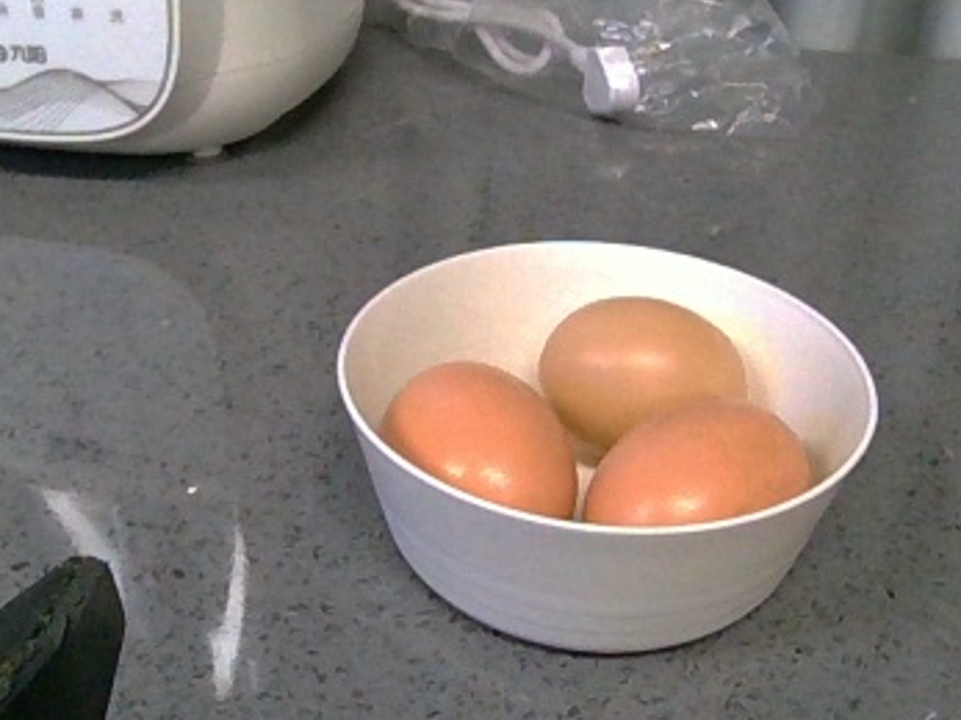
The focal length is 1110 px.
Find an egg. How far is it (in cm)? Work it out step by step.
Position in the image: (466, 422)
Edges: (402, 390), (578, 478)
Size in pixels = sqrt((578 - 402)^2 + (478 - 390)^2) = 197 px
True size ≈ 4.4 cm
Depth = focal length * true size / size in pixels = 1110 * 4.4 / 197 = 24.8 cm
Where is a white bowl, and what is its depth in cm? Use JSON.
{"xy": [558, 582], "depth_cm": 21.7}
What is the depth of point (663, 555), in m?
0.207
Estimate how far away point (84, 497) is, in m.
0.280
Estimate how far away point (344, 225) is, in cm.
42.1
